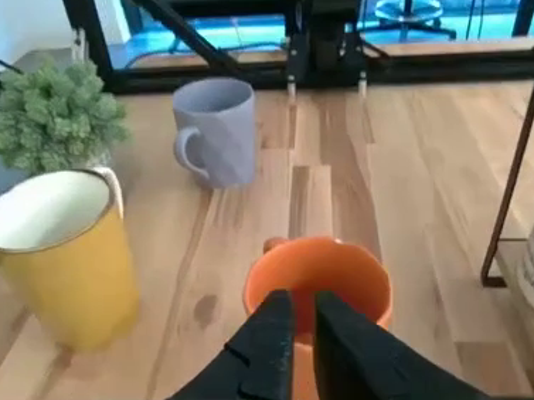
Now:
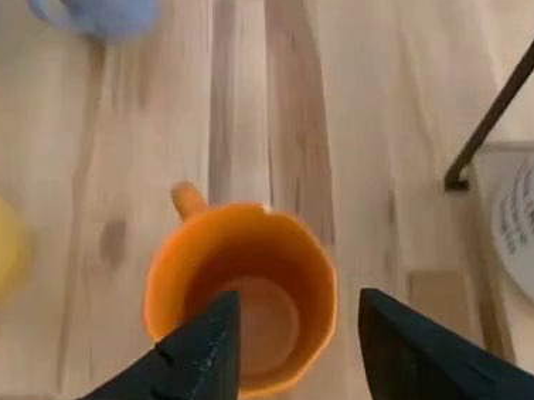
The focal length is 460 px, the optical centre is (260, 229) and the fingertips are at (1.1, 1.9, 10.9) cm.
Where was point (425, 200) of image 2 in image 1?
[466, 291]
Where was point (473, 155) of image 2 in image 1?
[498, 244]
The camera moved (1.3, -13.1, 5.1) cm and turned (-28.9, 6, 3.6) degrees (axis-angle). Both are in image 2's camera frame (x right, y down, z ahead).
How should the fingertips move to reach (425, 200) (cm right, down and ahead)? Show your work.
Same point in image 1: (466, 291)
Lens distortion: small
Without the rotation = (466, 291) rotated by (28.9, -6, -3.6) degrees = (418, 40)
Parallax in y = 40 - 200 = -160 px
Pixels from centre = 40 - 229 = -189 px
Depth = (focal length * move down - pixels from centre * move ahead) / parallax = (460 * (-13.1) - (-189) * 5.1) / (-160) = (-6026 - (-963.9)) / (-160) = -5062.1 / (-160) = 31.6 cm
Right of the camera = (x - centre x) * depth / focal length = (425 - 260) * 31.6 / 460 = 11.3 cm
Down from the camera = (y - centre y) * depth / focal length = (200 - 229) * 31.6 / 460 = -2.0 cm
Offset = (right, down, depth) - fingertips = (11.3, -2.0, 31.6) - (1.1, 1.9, 10.9) = (10.2, -3.9, 20.7) cm
Between the fingers? no
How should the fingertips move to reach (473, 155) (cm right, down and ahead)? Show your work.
Same point in image 1: (498, 244)
Lens distortion: small
Without the rotation = (498, 244) rotated by (28.9, -6, -3.6) degrees = (457, -16)
Parallax in y = -16 - 155 = -171 px
Pixels from centre = -16 - 229 = -245 px
Depth = (focal length * move down - pixels from centre * move ahead) / parallax = (460 * (-13.1) - (-245) * 5.1) / (-171) = (-6026 - (-1249.5)) / (-171) = -4776.5 / (-171) = 27.9 cm
Right of the camera = (x - centre x) * depth / focal length = (473 - 260) * 27.9 / 460 = 12.9 cm
Down from the camera = (y - centre y) * depth / focal length = (155 - 229) * 27.9 / 460 = -4.5 cm
Offset = (right, down, depth) - fingertips = (12.9, -4.5, 27.9) - (1.1, 1.9, 10.9) = (11.8, -6.4, 17.0) cm
Between the fingers? no
